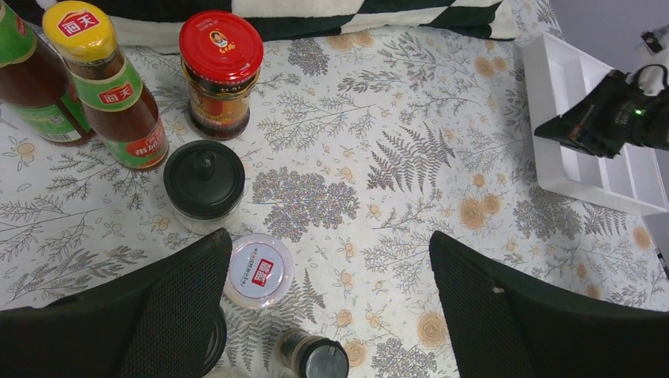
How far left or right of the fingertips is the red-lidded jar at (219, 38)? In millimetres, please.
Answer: left 92 millimetres
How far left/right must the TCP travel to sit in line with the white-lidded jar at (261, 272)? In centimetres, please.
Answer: left 5.8 centimetres
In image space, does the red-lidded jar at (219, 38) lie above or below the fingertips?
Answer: above
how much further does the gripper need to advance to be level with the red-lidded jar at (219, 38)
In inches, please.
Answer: 7.4 inches
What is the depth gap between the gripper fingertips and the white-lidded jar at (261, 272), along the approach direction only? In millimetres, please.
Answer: 45 millimetres
